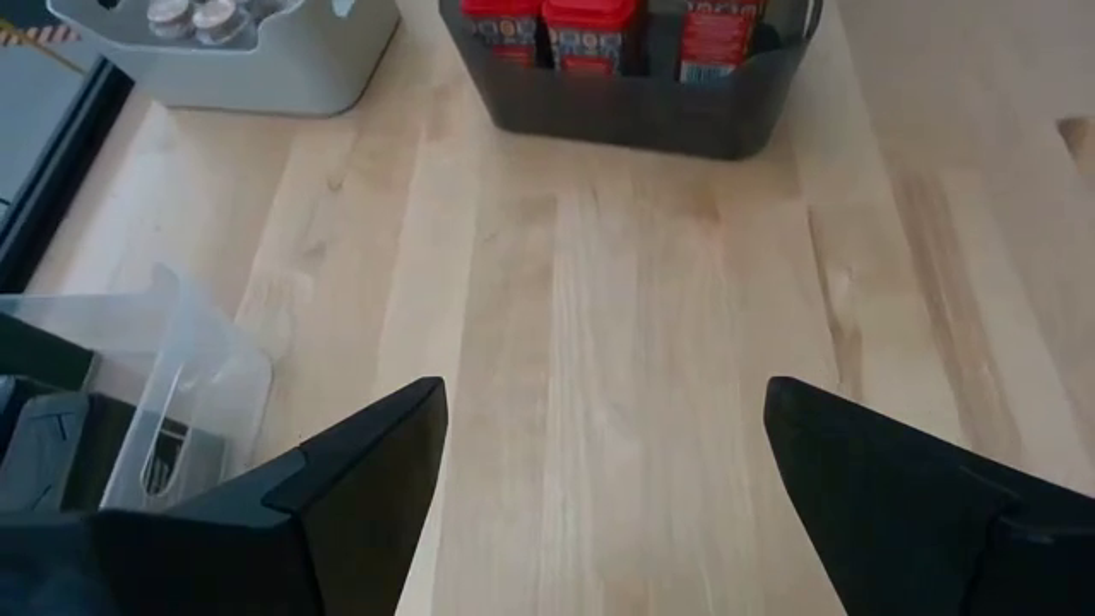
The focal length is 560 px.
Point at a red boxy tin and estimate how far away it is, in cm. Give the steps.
Location: (579, 40)
Opposite edges: (550, 37), (637, 37)
Size in the image = 637 − 550 = 87 px
Physical size ≈ 4.5 cm
Distance from the camera = focal length × physical size / size in the image = 560 × 4.5 / 87 = 29.0 cm
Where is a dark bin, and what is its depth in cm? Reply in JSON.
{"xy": [647, 112], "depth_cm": 30.9}
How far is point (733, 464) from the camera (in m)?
0.251
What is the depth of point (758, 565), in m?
0.231
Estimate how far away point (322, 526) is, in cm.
6.3
